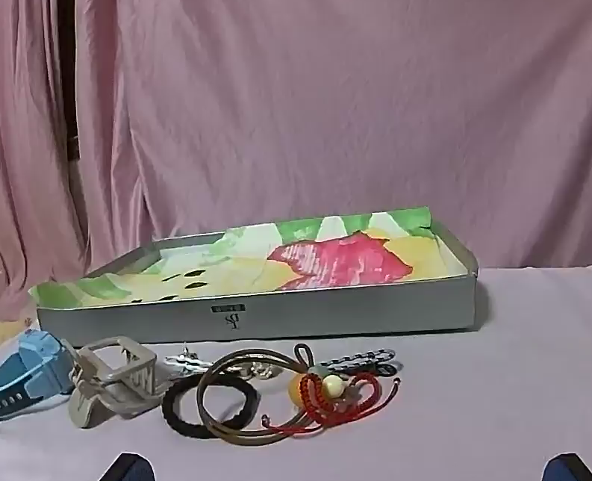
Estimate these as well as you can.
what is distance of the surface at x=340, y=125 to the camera About 1123 millimetres from the camera.
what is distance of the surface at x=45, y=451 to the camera About 201 millimetres from the camera.
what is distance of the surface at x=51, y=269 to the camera About 1603 millimetres from the camera.
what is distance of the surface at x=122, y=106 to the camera About 1190 millimetres from the camera.
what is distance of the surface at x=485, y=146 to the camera About 1057 millimetres from the camera.
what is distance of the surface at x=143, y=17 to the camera About 1131 millimetres from the camera.
